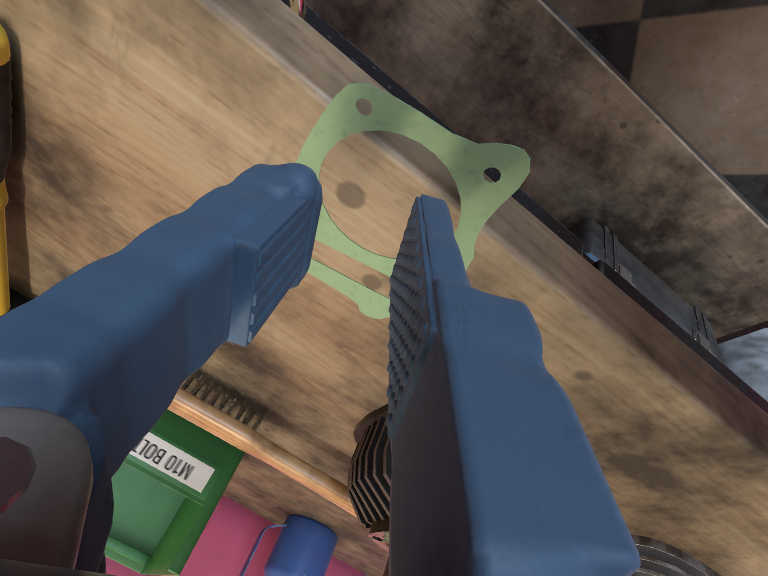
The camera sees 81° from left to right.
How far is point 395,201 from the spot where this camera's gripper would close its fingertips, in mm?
56

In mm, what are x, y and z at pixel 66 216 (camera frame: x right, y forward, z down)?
(-205, 288, -46)

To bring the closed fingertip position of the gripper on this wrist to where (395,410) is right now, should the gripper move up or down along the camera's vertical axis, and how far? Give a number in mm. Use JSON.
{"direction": "down", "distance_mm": 41}

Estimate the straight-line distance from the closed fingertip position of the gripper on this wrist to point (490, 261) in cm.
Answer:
7.2

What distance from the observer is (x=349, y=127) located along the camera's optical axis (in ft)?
0.581

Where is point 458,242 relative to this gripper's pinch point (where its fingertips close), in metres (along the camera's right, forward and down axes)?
(0.028, 0.055, -0.004)

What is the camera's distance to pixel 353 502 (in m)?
0.322

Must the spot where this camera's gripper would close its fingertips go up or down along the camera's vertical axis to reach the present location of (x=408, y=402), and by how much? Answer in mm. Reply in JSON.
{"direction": "down", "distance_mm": 39}

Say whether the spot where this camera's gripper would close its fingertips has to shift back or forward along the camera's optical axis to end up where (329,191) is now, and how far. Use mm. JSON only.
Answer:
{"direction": "forward", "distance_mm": 60}

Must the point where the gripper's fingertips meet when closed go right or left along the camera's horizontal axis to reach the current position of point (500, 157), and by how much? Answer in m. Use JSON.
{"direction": "right", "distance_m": 0.038}

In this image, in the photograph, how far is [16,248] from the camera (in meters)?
0.340

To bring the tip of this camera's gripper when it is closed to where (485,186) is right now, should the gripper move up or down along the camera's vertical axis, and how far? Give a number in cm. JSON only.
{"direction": "up", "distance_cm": 2.4}

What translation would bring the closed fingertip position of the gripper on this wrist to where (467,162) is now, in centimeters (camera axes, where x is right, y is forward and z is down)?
(2.7, 2.7, -3.2)

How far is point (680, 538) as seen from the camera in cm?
31.6

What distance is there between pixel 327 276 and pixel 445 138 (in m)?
0.106

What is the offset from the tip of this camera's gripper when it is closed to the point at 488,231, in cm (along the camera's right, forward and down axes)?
(4.0, 4.8, -0.8)

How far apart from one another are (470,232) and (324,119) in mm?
76

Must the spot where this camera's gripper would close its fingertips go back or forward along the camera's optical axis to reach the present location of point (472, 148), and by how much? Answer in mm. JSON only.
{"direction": "forward", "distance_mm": 23}

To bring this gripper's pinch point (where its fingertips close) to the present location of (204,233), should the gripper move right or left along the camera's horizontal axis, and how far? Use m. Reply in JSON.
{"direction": "left", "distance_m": 0.040}

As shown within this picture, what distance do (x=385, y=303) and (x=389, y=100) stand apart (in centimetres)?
11.1
